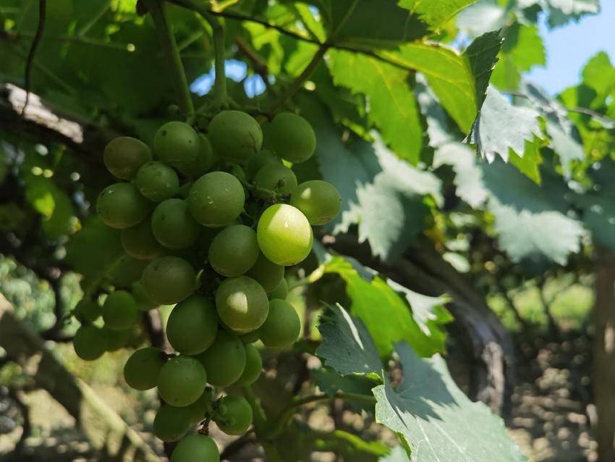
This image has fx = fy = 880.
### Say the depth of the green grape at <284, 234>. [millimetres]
284 millimeters

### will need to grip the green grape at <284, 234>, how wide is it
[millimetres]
18 millimeters

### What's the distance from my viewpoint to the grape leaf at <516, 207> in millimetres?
515 millimeters

